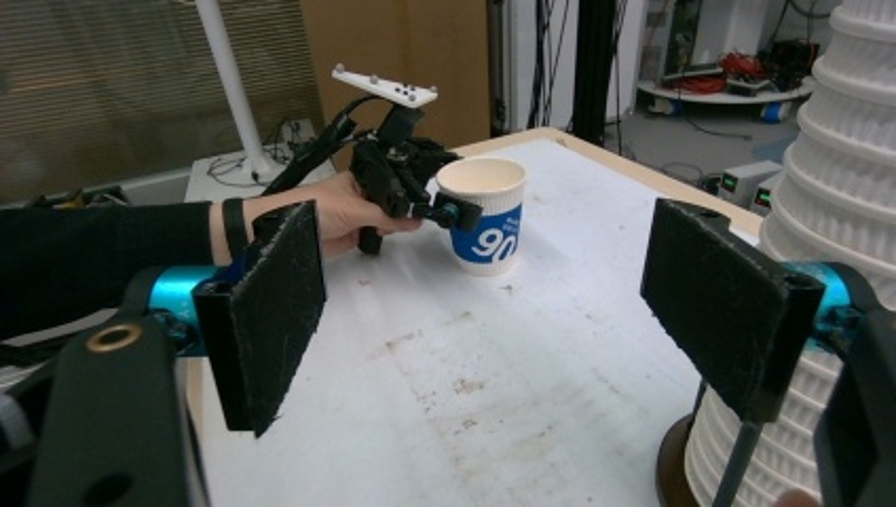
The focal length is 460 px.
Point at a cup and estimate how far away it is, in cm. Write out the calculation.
Pixel: (482, 180)
Edges: (480, 157), (480, 273)
Apparent size = 273 - 157 = 116 px
Real size ≈ 10.7 cm
Distance = focal length * real size / apparent size = 460 * 10.7 / 116 = 42.4 cm
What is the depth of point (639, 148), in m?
2.443
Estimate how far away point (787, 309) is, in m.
0.066
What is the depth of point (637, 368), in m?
0.323
